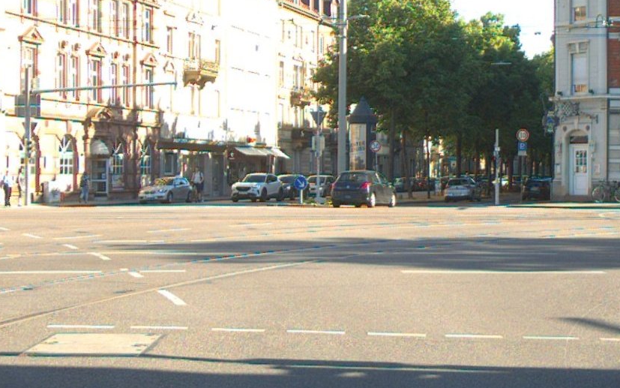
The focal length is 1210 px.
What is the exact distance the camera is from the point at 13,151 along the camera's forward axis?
198 ft

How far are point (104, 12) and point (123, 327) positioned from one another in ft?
200

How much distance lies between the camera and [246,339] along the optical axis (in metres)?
10.3

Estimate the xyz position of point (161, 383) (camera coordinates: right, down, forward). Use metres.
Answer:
(-1.00, 1.21, 8.20)

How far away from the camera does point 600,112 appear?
188 feet

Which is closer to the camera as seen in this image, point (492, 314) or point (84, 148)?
point (492, 314)

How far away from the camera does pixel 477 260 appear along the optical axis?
18.5 metres

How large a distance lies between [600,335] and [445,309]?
2.10m

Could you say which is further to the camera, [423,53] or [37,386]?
[423,53]

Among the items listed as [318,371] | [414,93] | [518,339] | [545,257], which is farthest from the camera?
[414,93]

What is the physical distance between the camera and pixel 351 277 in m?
15.8

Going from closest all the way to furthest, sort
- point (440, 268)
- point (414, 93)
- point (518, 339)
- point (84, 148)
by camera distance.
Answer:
1. point (518, 339)
2. point (440, 268)
3. point (84, 148)
4. point (414, 93)

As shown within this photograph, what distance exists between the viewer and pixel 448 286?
14.7 m

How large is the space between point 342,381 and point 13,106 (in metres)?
54.2

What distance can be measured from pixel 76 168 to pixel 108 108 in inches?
170

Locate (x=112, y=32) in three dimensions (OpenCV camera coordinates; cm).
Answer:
(-1152, -900, 7101)

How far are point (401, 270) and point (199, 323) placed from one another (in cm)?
619

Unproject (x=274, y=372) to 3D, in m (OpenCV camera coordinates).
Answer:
(-0.25, 1.22, 8.72)

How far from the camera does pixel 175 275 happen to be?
15.5m

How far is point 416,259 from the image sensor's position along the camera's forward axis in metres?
18.7

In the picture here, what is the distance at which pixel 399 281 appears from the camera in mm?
15298

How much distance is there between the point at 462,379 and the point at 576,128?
170 feet

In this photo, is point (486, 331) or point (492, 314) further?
point (492, 314)
